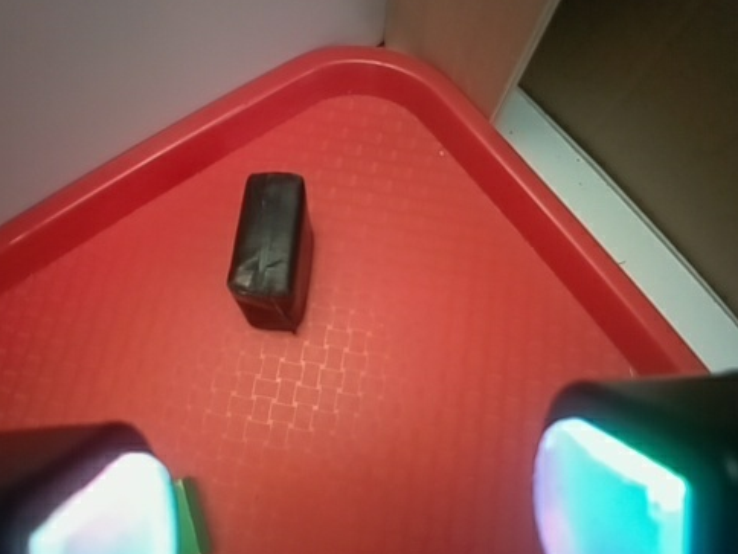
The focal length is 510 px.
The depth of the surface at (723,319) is 22 centimeters.
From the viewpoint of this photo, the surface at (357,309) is 21 centimeters away.
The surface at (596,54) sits 21 centimeters from the camera.
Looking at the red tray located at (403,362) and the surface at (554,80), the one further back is the surface at (554,80).
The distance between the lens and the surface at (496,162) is 22 centimeters.
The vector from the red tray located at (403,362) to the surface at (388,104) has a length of 12 centimeters.
